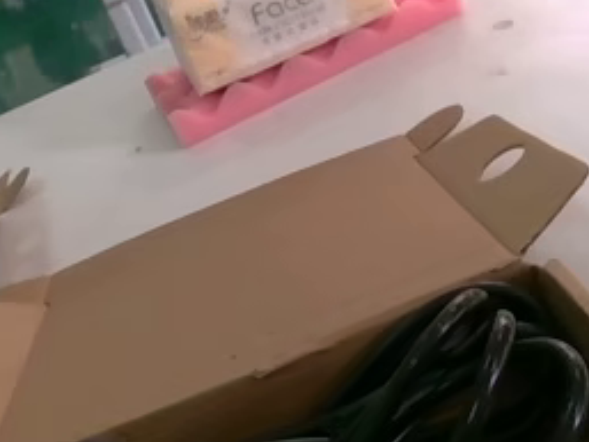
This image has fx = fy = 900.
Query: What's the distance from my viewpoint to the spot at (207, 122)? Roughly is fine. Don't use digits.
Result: Sixty-four centimetres.
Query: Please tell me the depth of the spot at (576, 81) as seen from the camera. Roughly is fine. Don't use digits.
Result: Fifty-three centimetres.
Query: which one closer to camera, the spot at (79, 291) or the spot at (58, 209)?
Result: The spot at (79, 291).
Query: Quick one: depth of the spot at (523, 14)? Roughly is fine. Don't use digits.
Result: Sixty-three centimetres.
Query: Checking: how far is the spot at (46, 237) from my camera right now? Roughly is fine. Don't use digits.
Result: Sixty-one centimetres.
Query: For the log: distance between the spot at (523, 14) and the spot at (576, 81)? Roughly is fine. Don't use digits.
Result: Twelve centimetres.
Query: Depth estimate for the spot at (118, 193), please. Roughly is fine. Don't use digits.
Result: Sixty-three centimetres.
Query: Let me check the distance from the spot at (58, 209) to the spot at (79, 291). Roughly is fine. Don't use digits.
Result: Fifteen centimetres.
